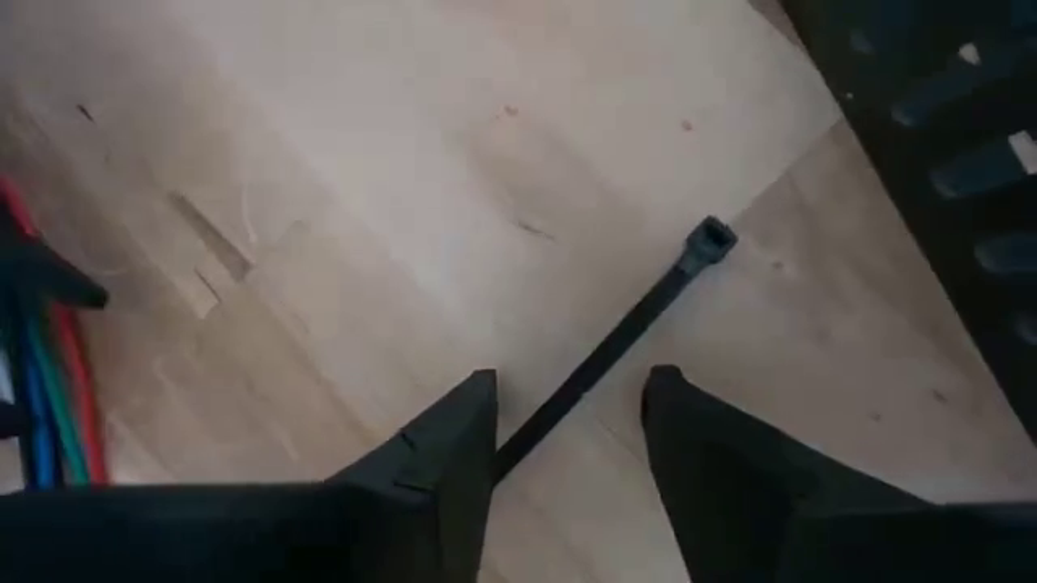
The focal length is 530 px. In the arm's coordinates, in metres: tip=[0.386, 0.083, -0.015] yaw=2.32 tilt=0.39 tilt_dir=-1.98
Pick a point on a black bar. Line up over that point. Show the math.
Black bar: pixel (710, 242)
Spot straight below the gripper: (570, 383)
Gap right in the picture: about 0.026 m
Gap up in the picture: about 0.028 m
Picture right, in the arm's axes = (cos(yaw), sin(yaw)) = (cos(2.32), sin(2.32)) = (-0.681, 0.732)
Picture up, in the arm's axes = (-sin(yaw), cos(yaw)) = (-0.732, -0.681)
Move = gap right * picture right + gap up * picture up = 0.026 * (-0.681, 0.732) + 0.028 * (-0.732, -0.681) = (-0.038, 0.000) m
New position = tip + move = (0.386, 0.083) + (-0.038, 0.000) = (0.348, 0.083) m
Distance to move = sqrt((-0.038)^2 + 0.000^2) = 0.038 m
Lined up before the move (within 0.02 m)? 0.038 >= 0.02, so no
